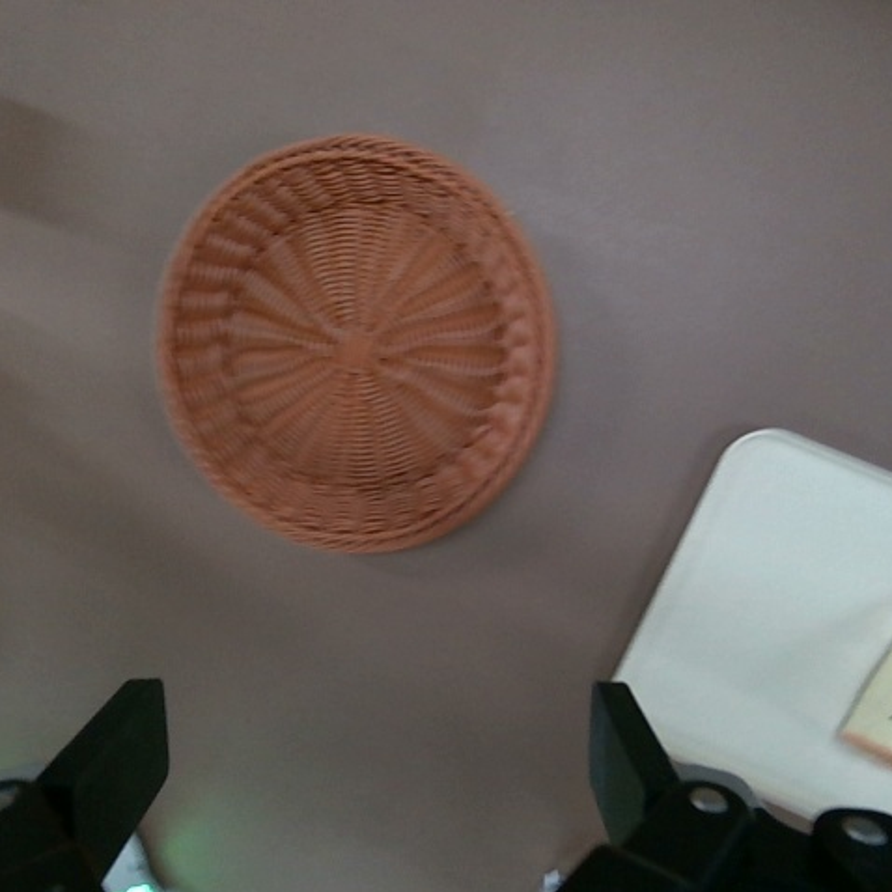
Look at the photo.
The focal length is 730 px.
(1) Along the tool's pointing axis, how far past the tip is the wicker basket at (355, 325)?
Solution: around 40.7 cm
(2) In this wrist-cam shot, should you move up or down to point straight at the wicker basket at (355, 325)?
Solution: up
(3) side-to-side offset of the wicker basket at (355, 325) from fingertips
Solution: left by 4.8 cm
